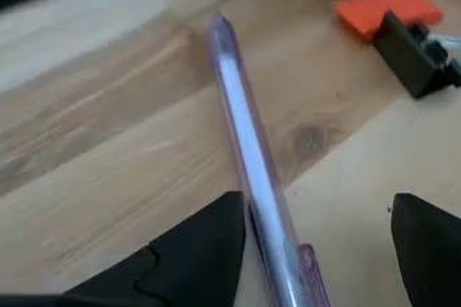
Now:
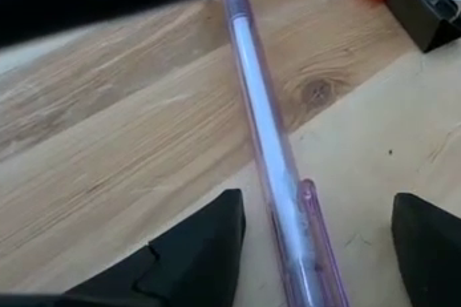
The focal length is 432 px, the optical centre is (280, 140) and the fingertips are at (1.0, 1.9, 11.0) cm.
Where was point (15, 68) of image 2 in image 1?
out of view
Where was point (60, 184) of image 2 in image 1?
[23, 250]
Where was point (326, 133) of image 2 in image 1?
[322, 187]
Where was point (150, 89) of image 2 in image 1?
[129, 136]
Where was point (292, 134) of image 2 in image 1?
[287, 190]
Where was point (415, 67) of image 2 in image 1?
[408, 113]
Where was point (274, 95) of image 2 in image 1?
[265, 139]
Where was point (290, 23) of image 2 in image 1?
[279, 65]
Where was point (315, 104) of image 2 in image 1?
[308, 155]
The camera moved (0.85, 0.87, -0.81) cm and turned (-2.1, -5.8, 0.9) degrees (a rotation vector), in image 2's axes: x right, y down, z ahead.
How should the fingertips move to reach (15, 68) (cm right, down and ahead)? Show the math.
In image 1: out of view, so can't triangulate
Estimated depth ≈ 11.4 cm
Right of the camera = (x - centre x) * depth / focal length = (15 - 280) * 11.4 / 432 = -7.0 cm
Down from the camera = (y - centre y) * depth / focal length = (68 - 140) * 11.4 / 432 = -1.9 cm
From the fingertips = (right, down, depth) - fingertips = (-7.0, -1.9, 11.4) - (1.0, 1.9, 11.0) = (-8.0, -3.8, 0.4) cm
Between the fingers? no
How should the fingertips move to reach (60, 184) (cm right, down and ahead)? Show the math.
In image 1: (23, 250)
Lens distortion: small
With the camera's turn undone = (23, 250) rotated by (2.1, 5.8, -0.9) degrees = (82, 232)
Disparity in y = 232 - 184 = 48 px
Pixels from centre = 232 - 140 = 92 px
Depth = (focal length * move down - pixels from centre * move ahead) / disparity = (432 * 0.87 - 92 * (-0.81)) / 48 = (375.84 - (-74.52)) / 48 = 450.36 / 48 = 9.4 cm
Right of the camera = (x - centre x) * depth / focal length = (60 - 280) * 9.4 / 432 = -4.8 cm
Down from the camera = (y - centre y) * depth / focal length = (184 - 140) * 9.4 / 432 = 1.0 cm
From the fingertips = (right, down, depth) - fingertips = (-4.8, 1.0, 9.4) - (1.0, 1.9, 11.0) = (-5.8, -0.9, -1.6) cm
Between the fingers? no
